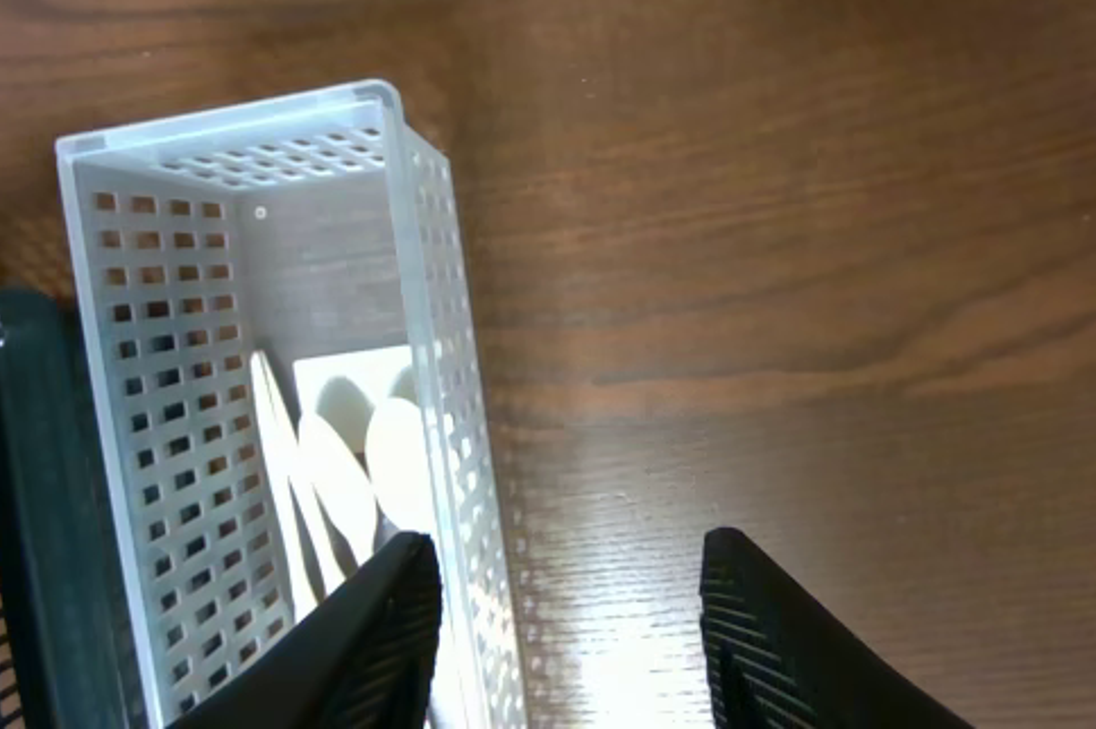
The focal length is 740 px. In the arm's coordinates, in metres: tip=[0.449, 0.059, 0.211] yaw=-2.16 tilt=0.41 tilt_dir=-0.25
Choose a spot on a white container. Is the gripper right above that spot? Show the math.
White container: at (263, 218)
Going straight down, the gripper lands at: (635, 378)
Gap right in the image ≈ -0.166 m
Gap up in the image ≈ 0.069 m
Image right, in the arm's axes = (cos(yaw), sin(yaw)) = (cos(-2.16), sin(-2.16)) = (-0.556, -0.831)
Image up, in the arm's axes = (-sin(yaw), cos(yaw)) = (0.831, -0.556)
Move = gap right * image right + gap up * image up = -0.166 * (-0.556, -0.831) + 0.069 * (0.831, -0.556) = (0.150, 0.100) m
Goal = tip + move = (0.449, 0.059) + (0.150, 0.100) = (0.599, 0.159) m
Distance to move = sqrt(0.150^2 + 0.100^2) = 0.180 m
Lined up (within 0.02 m)? 0.180 >= 0.02, so no
